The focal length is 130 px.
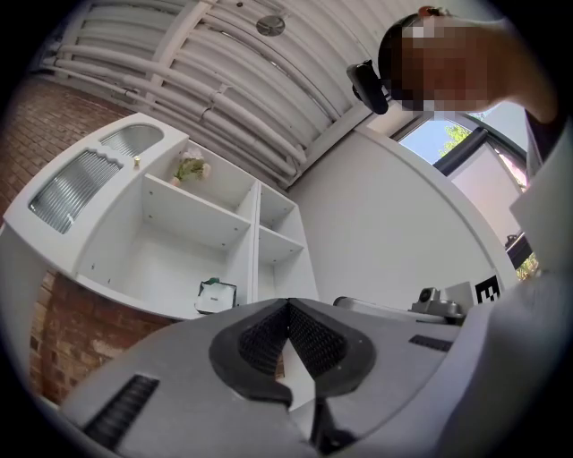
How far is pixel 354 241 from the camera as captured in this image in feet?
2.83

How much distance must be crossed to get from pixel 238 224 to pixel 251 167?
1.08 metres

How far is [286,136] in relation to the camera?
4.680 feet

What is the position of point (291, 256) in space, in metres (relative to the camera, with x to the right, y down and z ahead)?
(0.020, 0.147, 0.693)

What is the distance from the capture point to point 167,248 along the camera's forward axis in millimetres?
431

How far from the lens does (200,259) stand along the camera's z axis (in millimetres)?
507

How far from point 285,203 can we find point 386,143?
103.0cm

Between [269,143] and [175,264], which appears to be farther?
[269,143]

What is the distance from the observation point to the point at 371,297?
65.1cm

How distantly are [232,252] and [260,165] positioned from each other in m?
1.05

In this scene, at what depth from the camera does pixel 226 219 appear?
46.3cm

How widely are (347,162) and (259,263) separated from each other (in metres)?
1.21

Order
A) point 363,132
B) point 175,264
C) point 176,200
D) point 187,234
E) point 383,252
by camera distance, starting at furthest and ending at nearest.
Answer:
point 363,132
point 383,252
point 187,234
point 175,264
point 176,200

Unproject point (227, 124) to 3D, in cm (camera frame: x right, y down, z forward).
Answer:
(-50.7, -88.1, 92.8)

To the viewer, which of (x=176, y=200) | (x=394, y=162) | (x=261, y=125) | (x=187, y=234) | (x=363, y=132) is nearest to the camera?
(x=176, y=200)

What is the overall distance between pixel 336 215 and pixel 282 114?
4.073 feet

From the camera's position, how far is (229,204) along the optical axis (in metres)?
0.79

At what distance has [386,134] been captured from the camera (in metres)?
1.19

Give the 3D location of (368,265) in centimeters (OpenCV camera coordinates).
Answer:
(49.4, 22.8, 74.0)

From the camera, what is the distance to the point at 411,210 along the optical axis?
2.116ft

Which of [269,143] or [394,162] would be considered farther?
[269,143]

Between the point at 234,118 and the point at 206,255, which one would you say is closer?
the point at 206,255

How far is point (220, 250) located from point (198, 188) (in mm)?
393
